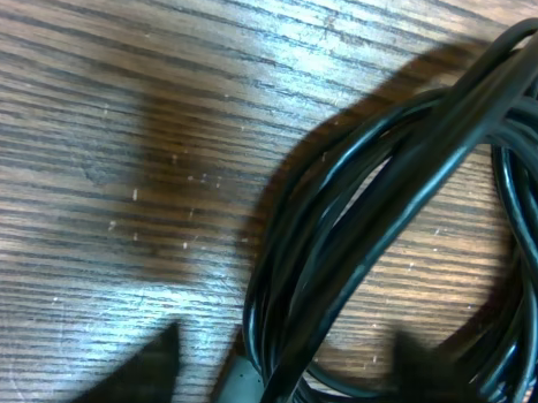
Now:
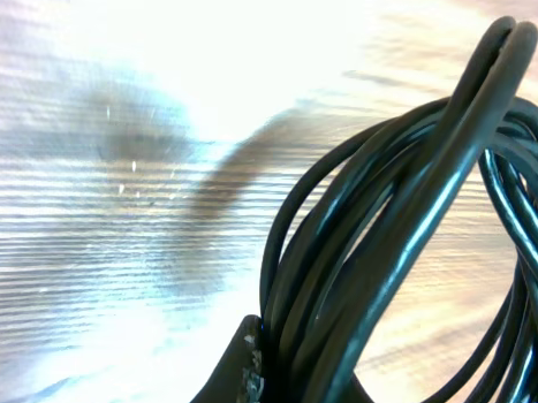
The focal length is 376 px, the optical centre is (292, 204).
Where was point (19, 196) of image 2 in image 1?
out of view
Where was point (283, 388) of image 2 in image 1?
on the gripper
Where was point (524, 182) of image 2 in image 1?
moved
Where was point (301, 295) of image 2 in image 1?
on the gripper
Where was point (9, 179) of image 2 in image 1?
out of view
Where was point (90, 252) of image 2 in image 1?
[56, 307]
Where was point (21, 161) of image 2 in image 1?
out of view
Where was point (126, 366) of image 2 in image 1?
out of view
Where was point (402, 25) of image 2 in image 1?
out of view
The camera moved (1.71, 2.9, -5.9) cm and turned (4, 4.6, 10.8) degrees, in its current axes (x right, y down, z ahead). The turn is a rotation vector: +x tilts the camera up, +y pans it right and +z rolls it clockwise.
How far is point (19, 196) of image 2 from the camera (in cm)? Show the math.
In image 1: out of view, so can't triangulate
Depth by eye ≈ 14.5 cm
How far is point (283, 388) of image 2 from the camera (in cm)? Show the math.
In image 1: it moves with the camera, so can't triangulate
Depth by eye ≈ 7.5 cm
